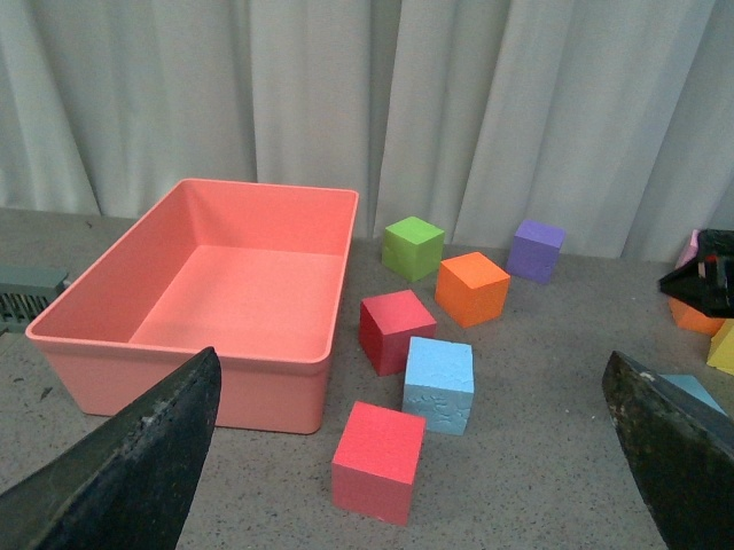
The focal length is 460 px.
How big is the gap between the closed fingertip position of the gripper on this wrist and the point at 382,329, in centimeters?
34.6

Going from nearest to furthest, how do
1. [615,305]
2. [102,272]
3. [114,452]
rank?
[114,452], [102,272], [615,305]

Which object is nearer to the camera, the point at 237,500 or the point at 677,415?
the point at 677,415

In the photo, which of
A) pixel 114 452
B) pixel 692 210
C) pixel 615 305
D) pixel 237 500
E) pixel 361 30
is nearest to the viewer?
pixel 114 452

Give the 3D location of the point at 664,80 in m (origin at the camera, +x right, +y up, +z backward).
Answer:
(0.375, 0.253, -0.569)

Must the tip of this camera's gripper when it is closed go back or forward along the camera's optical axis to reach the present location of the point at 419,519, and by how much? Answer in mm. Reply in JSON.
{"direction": "forward", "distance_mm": 251}

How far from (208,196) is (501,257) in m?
0.436

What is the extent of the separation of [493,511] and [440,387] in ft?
0.341

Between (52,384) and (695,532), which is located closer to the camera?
(695,532)

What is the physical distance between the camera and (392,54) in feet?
1.951

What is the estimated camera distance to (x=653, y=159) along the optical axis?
62.8 cm

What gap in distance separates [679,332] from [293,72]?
597 mm

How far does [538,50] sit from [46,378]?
2.154ft

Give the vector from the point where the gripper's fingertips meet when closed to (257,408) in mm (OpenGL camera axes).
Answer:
(-103, -90, -287)

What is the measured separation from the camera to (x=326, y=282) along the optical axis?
614 millimetres

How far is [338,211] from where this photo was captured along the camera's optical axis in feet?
2.073

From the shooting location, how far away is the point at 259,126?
63.9 cm

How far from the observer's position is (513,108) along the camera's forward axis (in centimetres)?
59.1

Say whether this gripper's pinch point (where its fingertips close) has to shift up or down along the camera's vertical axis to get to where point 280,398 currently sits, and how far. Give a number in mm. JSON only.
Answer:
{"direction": "down", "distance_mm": 78}

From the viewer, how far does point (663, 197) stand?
2.202 feet

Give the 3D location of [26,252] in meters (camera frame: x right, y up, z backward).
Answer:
(-0.487, 0.042, -0.651)

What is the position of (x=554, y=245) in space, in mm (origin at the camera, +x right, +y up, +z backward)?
(253, 48, -612)

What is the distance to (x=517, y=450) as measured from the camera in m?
0.412

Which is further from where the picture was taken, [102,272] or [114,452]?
[102,272]

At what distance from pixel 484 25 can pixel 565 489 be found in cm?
52.8

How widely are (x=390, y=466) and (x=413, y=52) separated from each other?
48.3 centimetres

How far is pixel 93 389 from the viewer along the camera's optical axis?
0.385 m
